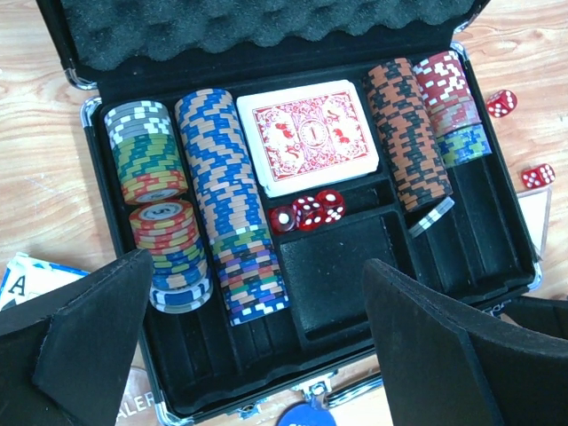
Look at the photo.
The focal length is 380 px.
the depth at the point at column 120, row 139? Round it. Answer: Around 22 centimetres.
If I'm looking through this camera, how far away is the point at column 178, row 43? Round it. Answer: Around 23 centimetres.
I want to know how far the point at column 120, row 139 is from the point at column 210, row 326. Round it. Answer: approx 13 centimetres
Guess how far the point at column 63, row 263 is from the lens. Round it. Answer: Approximately 24 centimetres.
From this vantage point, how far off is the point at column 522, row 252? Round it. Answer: 31 centimetres, roughly.
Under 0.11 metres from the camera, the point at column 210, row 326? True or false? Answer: False
